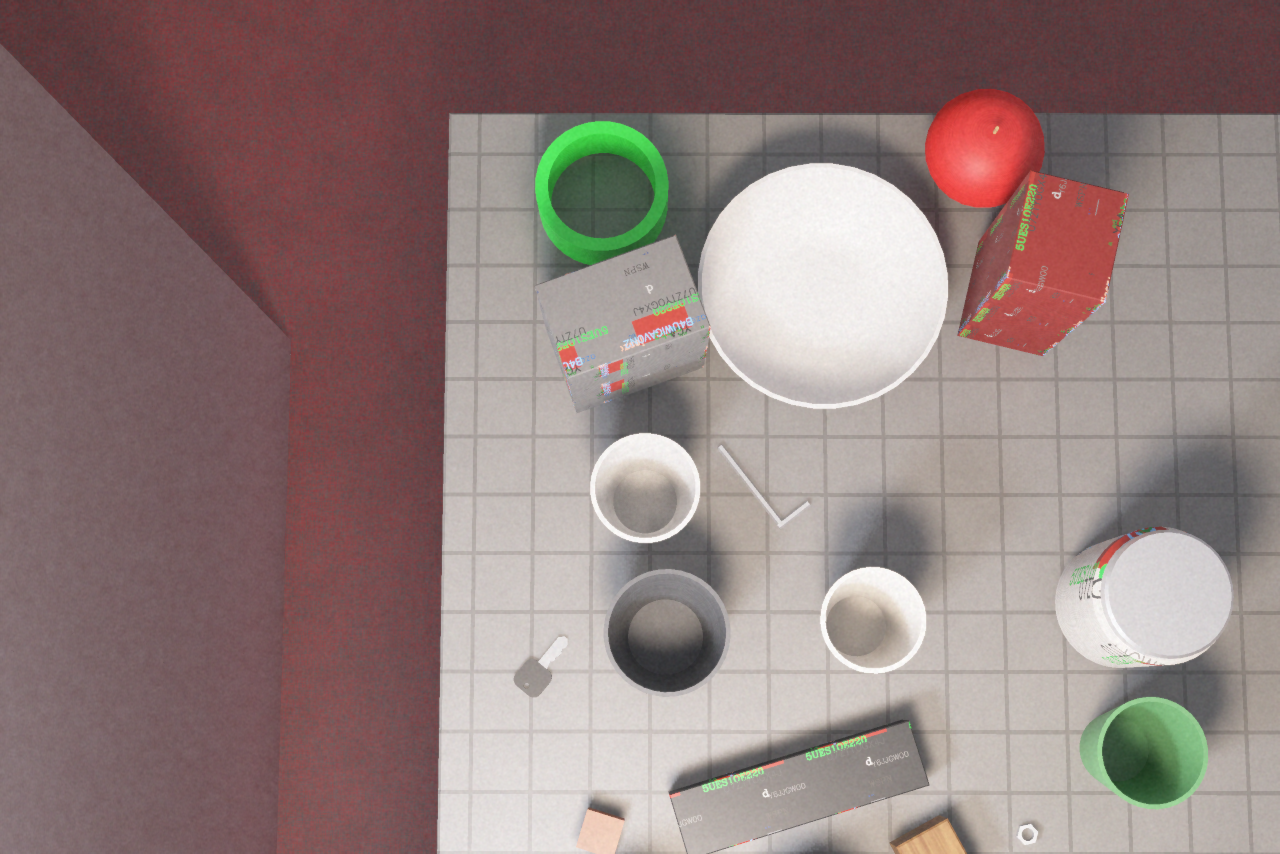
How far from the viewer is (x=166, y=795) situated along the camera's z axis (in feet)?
5.62

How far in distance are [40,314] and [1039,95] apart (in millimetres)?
1409

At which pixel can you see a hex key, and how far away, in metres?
[758,493], 1.337 metres

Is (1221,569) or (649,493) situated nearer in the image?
(1221,569)

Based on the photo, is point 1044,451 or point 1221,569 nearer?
point 1221,569

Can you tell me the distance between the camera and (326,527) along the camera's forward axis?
228.1 cm

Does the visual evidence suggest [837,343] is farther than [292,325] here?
No

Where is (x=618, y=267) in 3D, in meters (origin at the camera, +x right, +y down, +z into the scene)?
(-0.014, -0.103, 1.212)

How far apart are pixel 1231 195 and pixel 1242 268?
55 mm

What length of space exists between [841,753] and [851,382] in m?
0.26

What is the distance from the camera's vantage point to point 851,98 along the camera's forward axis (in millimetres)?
2357

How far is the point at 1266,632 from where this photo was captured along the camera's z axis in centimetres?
132.6

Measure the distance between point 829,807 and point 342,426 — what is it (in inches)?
45.92

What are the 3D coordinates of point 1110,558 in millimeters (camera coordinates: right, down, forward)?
(303, 85, 1213)

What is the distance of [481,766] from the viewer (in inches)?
51.74

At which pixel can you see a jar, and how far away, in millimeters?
(1144,599), 1193 millimeters

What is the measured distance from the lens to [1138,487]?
52.81 inches

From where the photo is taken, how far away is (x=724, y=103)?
2356 millimetres

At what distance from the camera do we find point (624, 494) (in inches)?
52.64
